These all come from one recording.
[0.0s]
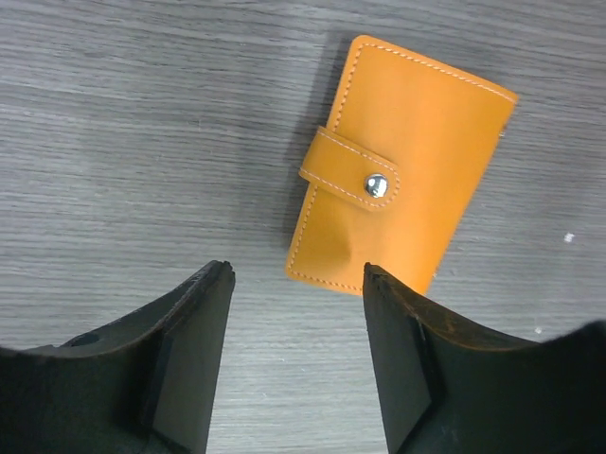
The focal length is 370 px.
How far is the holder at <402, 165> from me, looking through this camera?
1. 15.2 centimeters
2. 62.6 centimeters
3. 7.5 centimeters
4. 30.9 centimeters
1
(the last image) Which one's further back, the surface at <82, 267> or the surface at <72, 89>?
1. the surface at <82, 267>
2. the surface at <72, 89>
1
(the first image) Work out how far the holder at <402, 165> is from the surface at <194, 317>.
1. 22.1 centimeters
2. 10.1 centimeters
2
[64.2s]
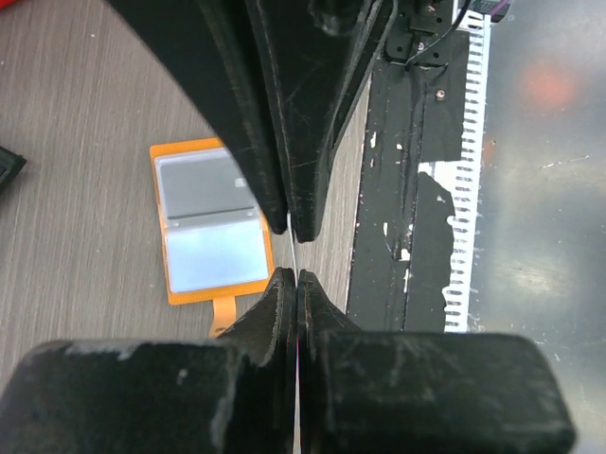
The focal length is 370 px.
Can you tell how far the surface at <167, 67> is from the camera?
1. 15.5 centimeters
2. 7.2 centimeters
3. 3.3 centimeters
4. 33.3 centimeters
2
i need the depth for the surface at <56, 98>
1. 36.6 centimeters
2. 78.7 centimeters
1
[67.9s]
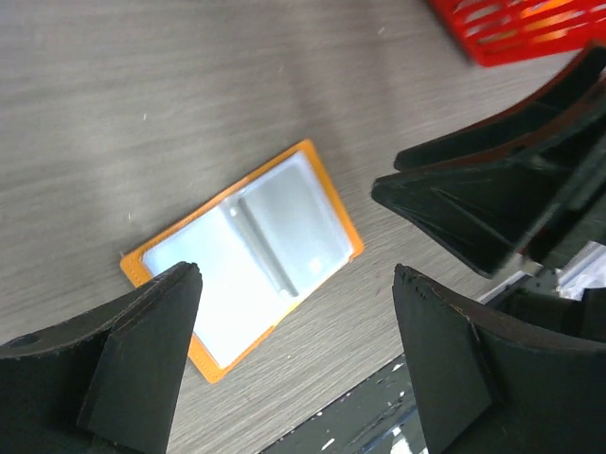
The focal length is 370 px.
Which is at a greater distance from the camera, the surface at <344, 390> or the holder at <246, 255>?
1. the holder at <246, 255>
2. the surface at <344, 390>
2
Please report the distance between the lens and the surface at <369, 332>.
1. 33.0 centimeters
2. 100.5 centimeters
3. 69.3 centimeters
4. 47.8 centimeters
1
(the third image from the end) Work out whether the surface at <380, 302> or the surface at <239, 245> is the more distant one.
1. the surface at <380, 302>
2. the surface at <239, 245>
2
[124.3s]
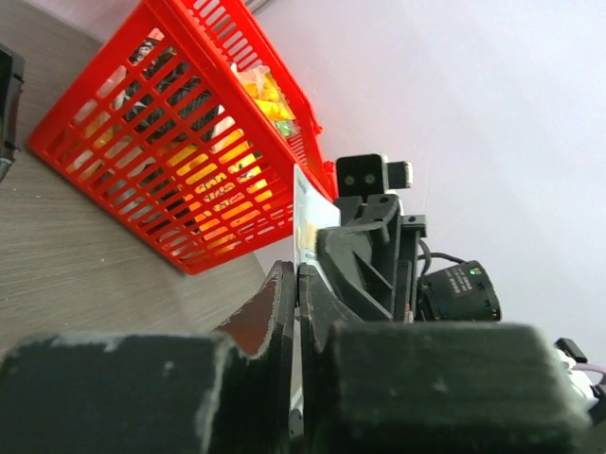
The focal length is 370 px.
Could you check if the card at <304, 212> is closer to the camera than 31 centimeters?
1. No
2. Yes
2
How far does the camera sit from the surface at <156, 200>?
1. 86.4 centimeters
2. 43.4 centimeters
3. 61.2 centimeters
2
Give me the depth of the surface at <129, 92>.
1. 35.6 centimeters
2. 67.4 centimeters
1
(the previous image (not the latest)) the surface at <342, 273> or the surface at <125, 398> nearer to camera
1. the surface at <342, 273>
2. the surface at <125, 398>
2
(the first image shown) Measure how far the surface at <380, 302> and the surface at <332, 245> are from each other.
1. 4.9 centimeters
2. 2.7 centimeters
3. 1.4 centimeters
1
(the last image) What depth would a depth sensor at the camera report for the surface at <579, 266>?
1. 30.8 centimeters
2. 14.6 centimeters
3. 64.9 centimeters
3
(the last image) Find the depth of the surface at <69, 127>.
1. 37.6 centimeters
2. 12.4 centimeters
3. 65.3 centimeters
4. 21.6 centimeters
1
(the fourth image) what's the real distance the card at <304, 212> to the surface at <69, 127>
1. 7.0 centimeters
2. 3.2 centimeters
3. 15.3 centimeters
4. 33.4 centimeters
4
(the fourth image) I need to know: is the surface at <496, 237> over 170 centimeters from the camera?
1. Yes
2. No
2
